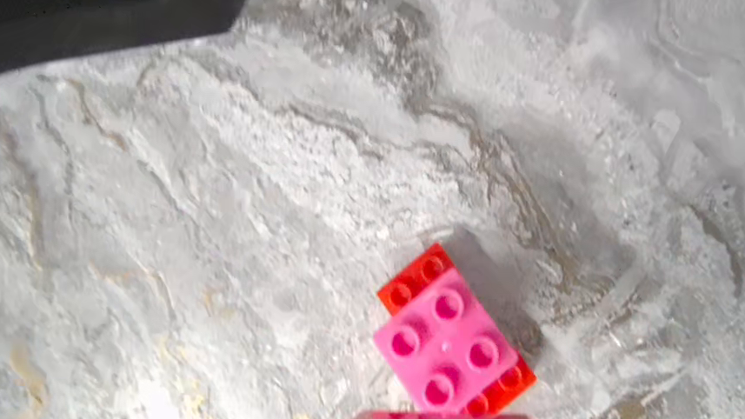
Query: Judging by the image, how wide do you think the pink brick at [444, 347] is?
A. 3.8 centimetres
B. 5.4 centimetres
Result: A
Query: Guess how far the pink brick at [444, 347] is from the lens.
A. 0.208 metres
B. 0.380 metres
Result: A
